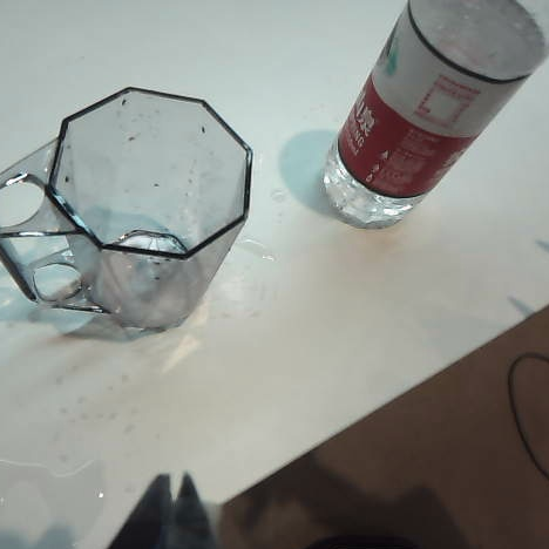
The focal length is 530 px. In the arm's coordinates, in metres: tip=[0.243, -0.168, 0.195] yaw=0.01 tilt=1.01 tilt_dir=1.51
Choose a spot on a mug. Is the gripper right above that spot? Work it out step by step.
Mug: at (151, 205)
Where the gripper would land: (155, 541)
Offset right in the image ≈ -0.016 m
Offset up in the image ≈ 0.166 m
Image right, in the arm's axes = (cos(yaw), sin(yaw)) = (cos(0.01), sin(0.01)) = (1.000, 0.010)
Image up, in the arm's axes = (-sin(yaw), cos(yaw)) = (-0.010, 1.000)
Move = offset right · image right + offset up · image up = -0.016 · (1.000, 0.010) + 0.166 · (-0.010, 1.000) = (-0.018, 0.166) m
Goal = tip + move = (0.243, -0.168) + (-0.018, 0.166) = (0.225, -0.002) m
Distance to move = √((-0.018)² + 0.166²) = 0.167 m
Lined up (within 0.02 m)? 0.167 ≥ 0.02, so no
